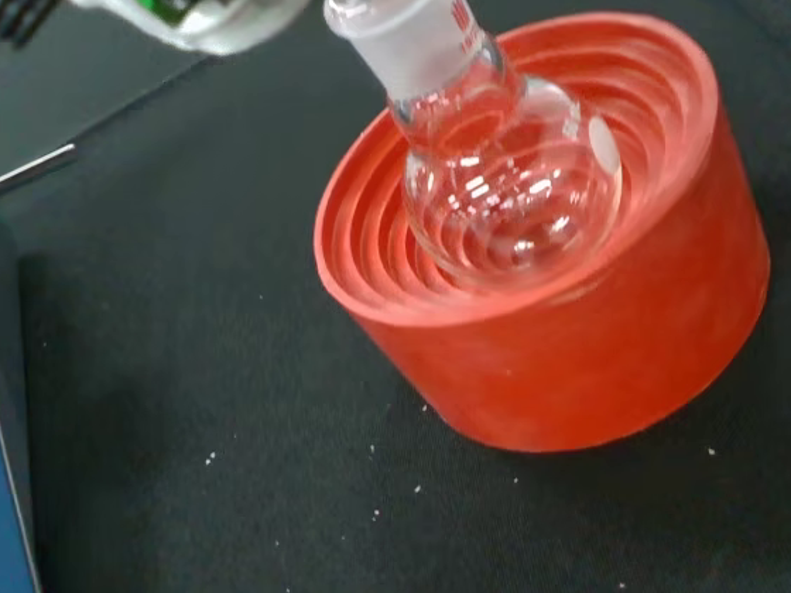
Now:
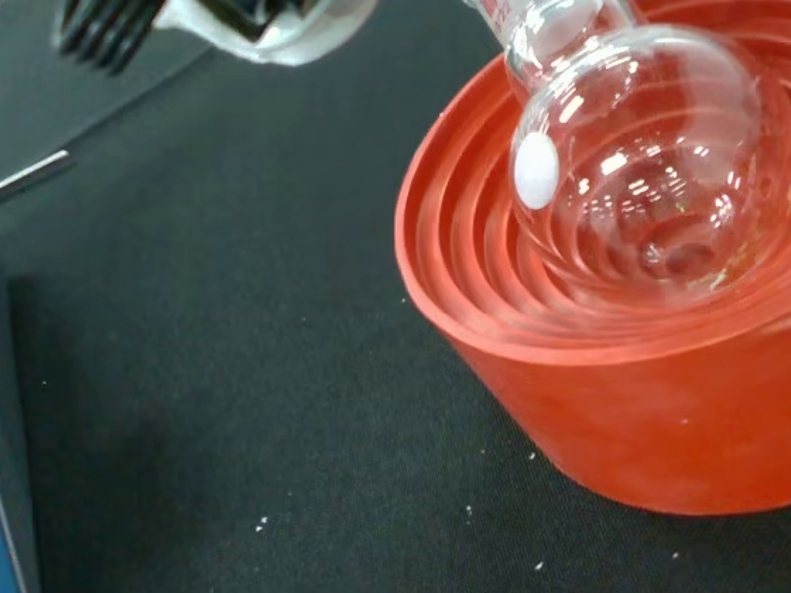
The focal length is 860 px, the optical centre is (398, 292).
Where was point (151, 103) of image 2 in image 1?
[151, 106]
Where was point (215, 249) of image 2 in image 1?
[195, 236]
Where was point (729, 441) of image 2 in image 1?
[541, 389]
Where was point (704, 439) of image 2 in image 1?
[523, 387]
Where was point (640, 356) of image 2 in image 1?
[467, 320]
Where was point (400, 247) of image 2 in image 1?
[317, 241]
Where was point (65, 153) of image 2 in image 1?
[72, 146]
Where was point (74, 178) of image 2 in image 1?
[78, 169]
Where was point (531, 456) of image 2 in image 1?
[424, 409]
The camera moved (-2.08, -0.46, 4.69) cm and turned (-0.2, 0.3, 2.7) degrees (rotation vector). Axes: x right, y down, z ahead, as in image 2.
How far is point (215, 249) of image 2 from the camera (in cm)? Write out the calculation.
Match in image 1: (195, 236)
Lens distortion: small
With the camera's turn undone = (195, 236) rotated by (0.2, -0.3, -2.7) degrees = (188, 243)
Disparity in x = 188 - 215 = -27 px
Pixels from centre = 188 - 398 = -210 px
Depth = (focal length · move right - pixels from centre · move ahead) / disparity = (860 · (-2.08) - (-210) · 4.69) / (-27) = (-1788.8 - (-984.9)) / (-27) = -803.9 / (-27) = 29.8 cm
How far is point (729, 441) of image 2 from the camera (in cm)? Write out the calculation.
Match in image 1: (541, 389)
Lens distortion: small
With the camera's turn undone = (541, 389) rotated by (0.2, -0.3, -2.7) degrees = (541, 379)
Disparity in x = 541 - 729 = -188 px
Pixels from centre = 541 - 398 = 143 px
Depth = (focal length · move right - pixels from centre · move ahead) / disparity = (860 · (-2.08) - 143 · 4.69) / (-188) = (-1788.8 - 670.67) / (-188) = -2459.47 / (-188) = 13.1 cm
